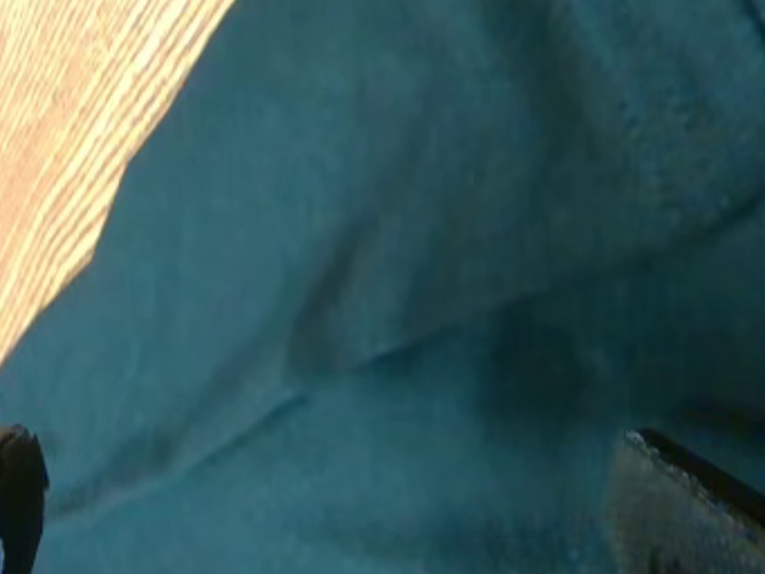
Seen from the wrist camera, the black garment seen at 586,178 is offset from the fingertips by 4 centimeters right.
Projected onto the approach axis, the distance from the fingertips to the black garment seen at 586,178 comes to 4 centimeters.
